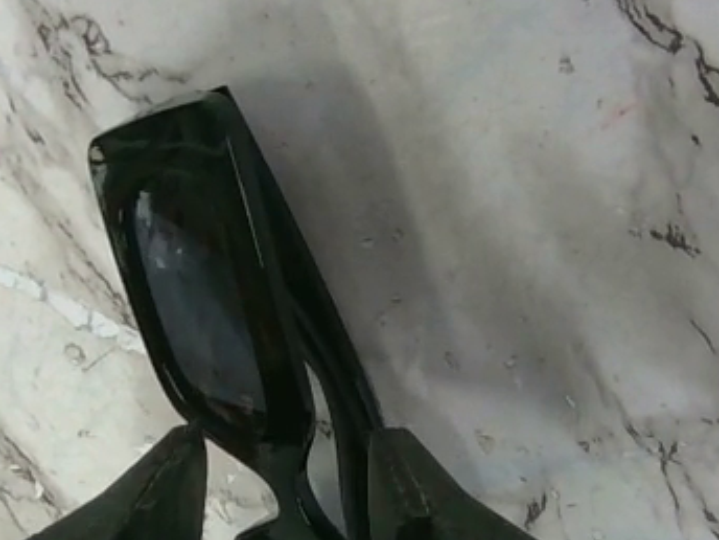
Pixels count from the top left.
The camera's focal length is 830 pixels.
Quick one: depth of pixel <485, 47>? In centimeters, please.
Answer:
13.5 centimeters
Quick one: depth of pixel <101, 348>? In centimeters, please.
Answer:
19.8 centimeters
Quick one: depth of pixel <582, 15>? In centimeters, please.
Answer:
12.8 centimeters
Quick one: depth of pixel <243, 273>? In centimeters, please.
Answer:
14.5 centimeters
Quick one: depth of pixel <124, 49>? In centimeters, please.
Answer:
16.2 centimeters
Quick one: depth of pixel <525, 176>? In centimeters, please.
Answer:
14.1 centimeters
